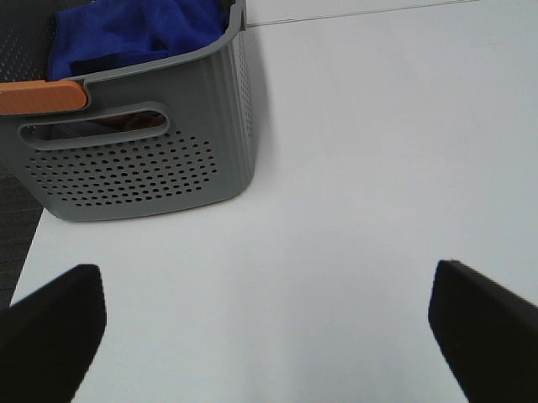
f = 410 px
Input: If this photo were printed across a two-page spread, which page would the grey perforated basket seen at (144, 167) be on, left or right?
Output: left
Input: Sweeping your eyes across from the right edge, would the orange handle seen at (42, 97) be seen before or after the midpoint?
Output: after
Input: Suppose I mirror this picture across its vertical axis. Would the grey perforated basket seen at (144, 167) then appear on the left or right?
Output: right
Input: Which vertical line of a 3x3 composition grid lies farther from the orange handle seen at (42, 97): left or right?
Output: right
